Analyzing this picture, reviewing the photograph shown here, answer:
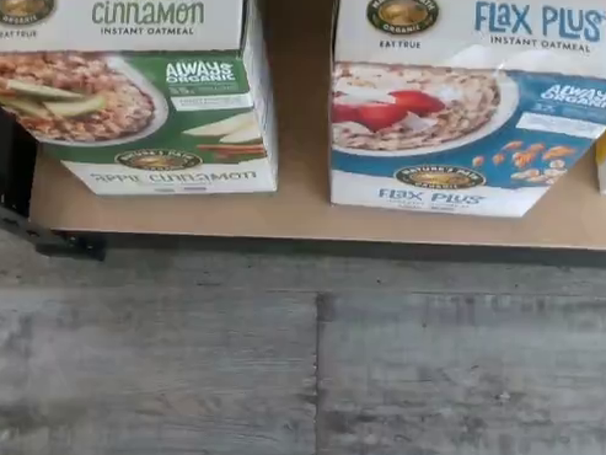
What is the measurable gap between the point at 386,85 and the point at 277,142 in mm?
183

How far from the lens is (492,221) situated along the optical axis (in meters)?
0.49

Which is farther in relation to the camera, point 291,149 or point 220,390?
point 220,390

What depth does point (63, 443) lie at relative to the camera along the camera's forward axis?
556 millimetres

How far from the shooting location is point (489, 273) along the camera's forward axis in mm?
563

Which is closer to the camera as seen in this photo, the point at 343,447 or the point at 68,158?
the point at 68,158

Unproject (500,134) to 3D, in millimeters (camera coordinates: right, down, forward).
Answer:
(95, -44, 359)

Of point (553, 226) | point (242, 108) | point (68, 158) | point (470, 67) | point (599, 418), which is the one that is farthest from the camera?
point (599, 418)

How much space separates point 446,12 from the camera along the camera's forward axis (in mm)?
307

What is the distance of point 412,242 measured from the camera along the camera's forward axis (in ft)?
1.64

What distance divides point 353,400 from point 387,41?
31.8cm

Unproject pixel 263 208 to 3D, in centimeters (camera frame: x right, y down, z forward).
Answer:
(-2.7, -1.3, 50.3)

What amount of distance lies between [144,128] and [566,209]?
0.28 meters

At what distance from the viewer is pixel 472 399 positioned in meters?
0.55

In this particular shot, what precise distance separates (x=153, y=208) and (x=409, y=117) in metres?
0.22

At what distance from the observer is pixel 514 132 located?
354 millimetres

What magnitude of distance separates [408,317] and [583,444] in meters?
0.15

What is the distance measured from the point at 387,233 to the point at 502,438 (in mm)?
175

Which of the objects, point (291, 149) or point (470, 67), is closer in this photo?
point (470, 67)

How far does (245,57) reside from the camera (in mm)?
316

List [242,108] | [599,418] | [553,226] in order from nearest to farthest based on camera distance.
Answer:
[242,108] < [553,226] < [599,418]

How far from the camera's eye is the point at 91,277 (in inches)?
22.83

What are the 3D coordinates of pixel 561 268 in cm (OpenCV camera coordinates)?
(19.3, 3.1, 56.1)
